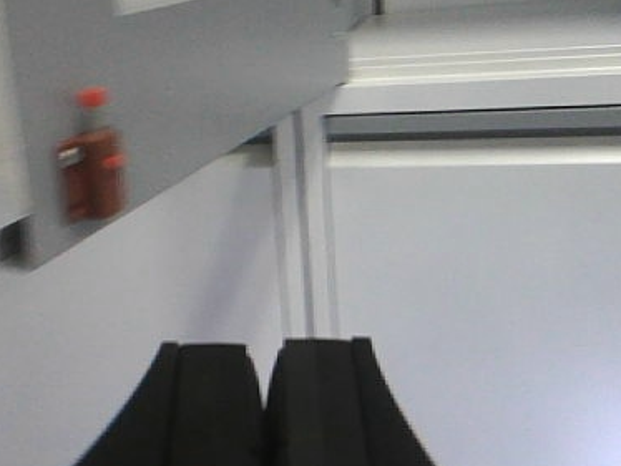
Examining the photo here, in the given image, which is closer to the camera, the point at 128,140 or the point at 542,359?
the point at 128,140

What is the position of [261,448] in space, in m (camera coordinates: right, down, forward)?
(-0.006, 0.025, 0.094)

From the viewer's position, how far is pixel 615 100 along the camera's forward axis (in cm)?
67.2

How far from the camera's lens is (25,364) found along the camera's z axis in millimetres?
887

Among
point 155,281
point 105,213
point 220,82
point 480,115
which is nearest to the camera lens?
point 105,213

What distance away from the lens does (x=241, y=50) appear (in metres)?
0.49

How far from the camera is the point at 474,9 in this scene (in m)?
1.07

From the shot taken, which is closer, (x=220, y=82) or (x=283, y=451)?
(x=283, y=451)

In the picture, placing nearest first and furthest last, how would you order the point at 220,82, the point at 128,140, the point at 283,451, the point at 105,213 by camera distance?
the point at 283,451
the point at 105,213
the point at 128,140
the point at 220,82

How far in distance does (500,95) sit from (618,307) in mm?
212

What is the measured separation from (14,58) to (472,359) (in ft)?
1.86

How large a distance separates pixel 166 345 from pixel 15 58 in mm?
233

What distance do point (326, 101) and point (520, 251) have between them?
8.45 inches

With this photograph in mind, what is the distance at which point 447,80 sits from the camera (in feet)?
2.28

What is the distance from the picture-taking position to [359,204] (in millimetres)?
745

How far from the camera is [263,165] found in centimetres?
75.1

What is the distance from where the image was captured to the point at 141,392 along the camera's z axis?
101mm

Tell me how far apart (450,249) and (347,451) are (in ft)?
2.17

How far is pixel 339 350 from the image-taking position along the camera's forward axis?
113 millimetres

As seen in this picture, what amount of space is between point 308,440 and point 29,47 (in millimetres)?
266

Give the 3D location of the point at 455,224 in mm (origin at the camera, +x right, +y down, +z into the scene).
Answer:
(129, -8, 732)

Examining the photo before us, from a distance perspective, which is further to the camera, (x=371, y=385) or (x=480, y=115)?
(x=480, y=115)

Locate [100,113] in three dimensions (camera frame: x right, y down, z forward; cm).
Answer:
(-9.5, -5.4, 36.0)
